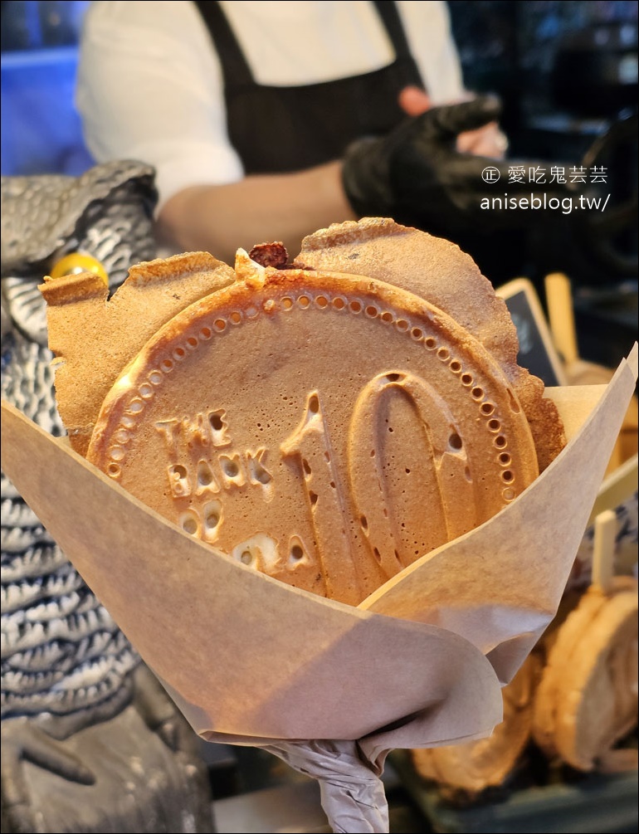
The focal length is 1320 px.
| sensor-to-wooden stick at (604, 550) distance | 25 inches. |
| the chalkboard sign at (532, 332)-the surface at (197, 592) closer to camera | The surface at (197, 592). |
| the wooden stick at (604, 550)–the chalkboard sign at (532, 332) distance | 5 inches. |
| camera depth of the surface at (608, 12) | 28 inches. |
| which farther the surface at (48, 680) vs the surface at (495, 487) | The surface at (48, 680). |
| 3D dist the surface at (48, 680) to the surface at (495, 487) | 11 inches. |
